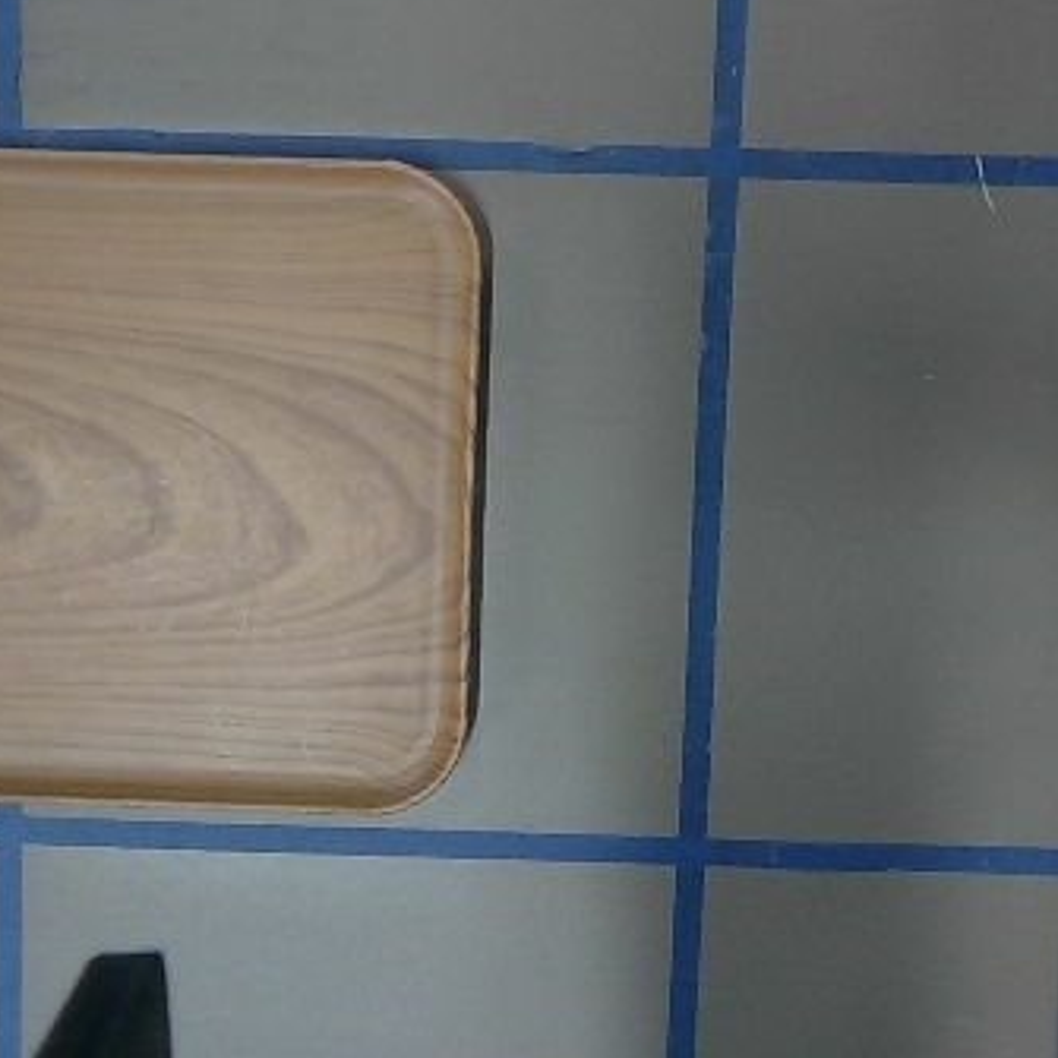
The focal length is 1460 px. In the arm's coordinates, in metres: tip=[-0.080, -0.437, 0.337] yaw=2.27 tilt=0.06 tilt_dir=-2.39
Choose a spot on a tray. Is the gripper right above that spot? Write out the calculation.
Tray: pixel (11, 472)
Spot straight below the gripper: (539, 574)
Error right in the picture: about -0.182 m
Error up in the picture: about 0.040 m
Picture right, in the arm's axes = (cos(yaw), sin(yaw)) = (cos(2.27), sin(2.27)) = (-0.644, 0.765)
Picture up, in the arm's axes = (-sin(yaw), cos(yaw)) = (-0.765, -0.644)
Move = error right * picture right + error up * picture up = -0.182 * (-0.644, 0.765) + 0.040 * (-0.765, -0.644) = (0.087, -0.165) m
Goal = tip + move = (-0.080, -0.437) + (0.087, -0.165) = (0.007, -0.602) m
Distance to move = sqrt(0.087^2 + (-0.165)^2) = 0.187 m
Lined up (within 0.02 m)? 0.187 >= 0.02, so no
